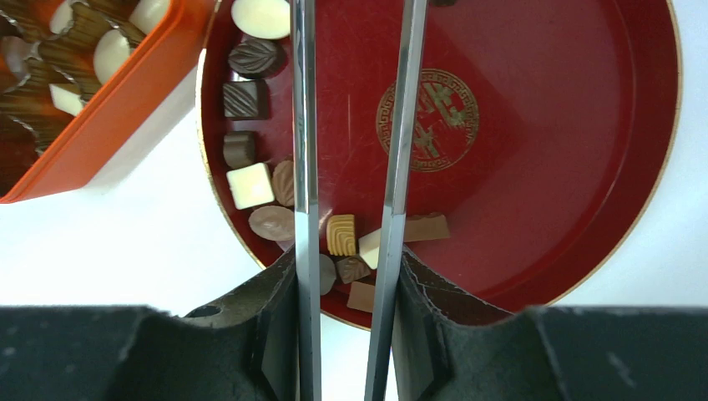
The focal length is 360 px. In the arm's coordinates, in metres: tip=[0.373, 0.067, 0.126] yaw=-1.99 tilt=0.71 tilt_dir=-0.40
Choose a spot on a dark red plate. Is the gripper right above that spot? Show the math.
Dark red plate: pixel (549, 83)
Going straight down, the gripper lands at: (351, 197)
Offset right in the picture ≈ 0.134 m
Offset up in the picture ≈ 0.078 m
Picture right, in the arm's axes = (cos(yaw), sin(yaw)) = (cos(-1.99), sin(-1.99)) = (-0.407, -0.913)
Picture up, in the arm's axes = (-sin(yaw), cos(yaw)) = (0.913, -0.407)
Move = offset right × picture right + offset up × picture up = 0.134 × (-0.407, -0.913) + 0.078 × (0.913, -0.407) = (0.017, -0.154) m
New position = tip + move = (0.373, 0.067) + (0.017, -0.154) = (0.390, -0.087) m
Length of the move = √(0.017² + (-0.154)²) = 0.155 m
Lined up (within 0.02 m)? 0.155 ≥ 0.02, so no
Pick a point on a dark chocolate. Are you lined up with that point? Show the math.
Dark chocolate: pixel (256, 58)
Going straight down, the gripper lands at: (351, 197)
Offset right in the picture ≈ -0.061 m
Offset up in the picture ≈ 0.092 m
Picture right, in the arm's axes = (cos(yaw), sin(yaw)) = (cos(-1.99), sin(-1.99)) = (-0.407, -0.913)
Picture up, in the arm's axes = (-sin(yaw), cos(yaw)) = (0.913, -0.407)
Move = offset right × picture right + offset up × picture up = -0.061 × (-0.407, -0.913) + 0.092 × (0.913, -0.407) = (0.109, 0.018) m
New position = tip + move = (0.373, 0.067) + (0.109, 0.018) = (0.482, 0.085) m
Length of the move = √(0.109² + 0.018²) = 0.110 m
Lined up (within 0.02 m)? 0.110 ≥ 0.02, so no
